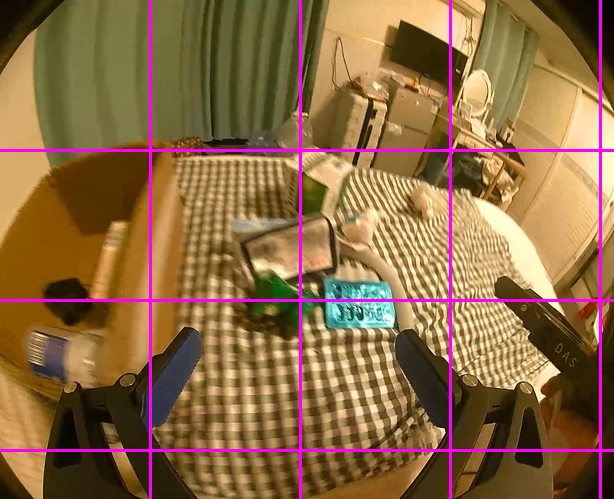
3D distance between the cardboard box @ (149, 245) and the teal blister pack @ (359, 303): 24.4 centimeters
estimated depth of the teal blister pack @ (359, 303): 29.2 centimeters
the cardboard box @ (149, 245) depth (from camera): 16.8 centimeters
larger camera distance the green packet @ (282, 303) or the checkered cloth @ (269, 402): the green packet
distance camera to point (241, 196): 39.2 centimeters
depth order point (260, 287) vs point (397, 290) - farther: point (397, 290)
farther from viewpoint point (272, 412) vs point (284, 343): point (284, 343)
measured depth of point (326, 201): 32.5 centimeters
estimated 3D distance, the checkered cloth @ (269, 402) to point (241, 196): 32.4 centimeters
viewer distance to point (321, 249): 29.8 centimeters
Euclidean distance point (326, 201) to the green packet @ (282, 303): 16.1 centimeters
